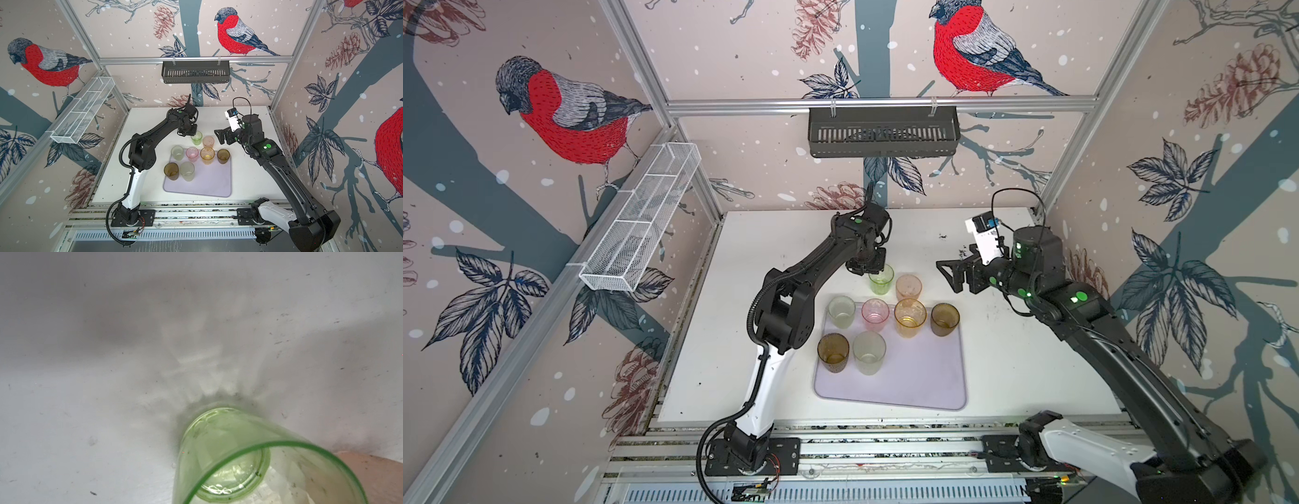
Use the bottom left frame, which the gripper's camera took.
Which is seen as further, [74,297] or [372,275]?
[372,275]

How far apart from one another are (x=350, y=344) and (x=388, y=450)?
2.90 inches

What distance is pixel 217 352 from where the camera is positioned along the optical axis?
0.163 meters

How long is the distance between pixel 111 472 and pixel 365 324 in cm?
17.4

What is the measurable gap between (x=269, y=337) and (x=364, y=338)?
59mm

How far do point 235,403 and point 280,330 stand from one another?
4.8 centimetres

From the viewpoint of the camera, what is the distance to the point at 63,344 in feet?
0.482

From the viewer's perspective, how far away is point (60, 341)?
0.481 feet

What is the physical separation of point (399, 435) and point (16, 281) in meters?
0.245

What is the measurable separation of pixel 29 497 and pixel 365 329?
0.726ft

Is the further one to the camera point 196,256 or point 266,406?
point 266,406

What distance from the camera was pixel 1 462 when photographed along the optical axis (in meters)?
0.150

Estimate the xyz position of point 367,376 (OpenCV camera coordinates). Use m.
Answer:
(0.103, 0.000, 0.178)

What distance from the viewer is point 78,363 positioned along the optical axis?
150 millimetres

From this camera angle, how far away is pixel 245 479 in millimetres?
174

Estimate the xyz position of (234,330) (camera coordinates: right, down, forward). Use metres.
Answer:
(0.018, -0.025, 0.162)

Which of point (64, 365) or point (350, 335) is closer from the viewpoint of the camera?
point (64, 365)

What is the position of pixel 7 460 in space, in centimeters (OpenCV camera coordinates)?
(-11.1, 4.4, 15.0)

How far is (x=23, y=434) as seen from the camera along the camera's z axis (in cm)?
15.0

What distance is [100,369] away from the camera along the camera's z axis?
152 mm

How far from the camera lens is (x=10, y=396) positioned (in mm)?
146
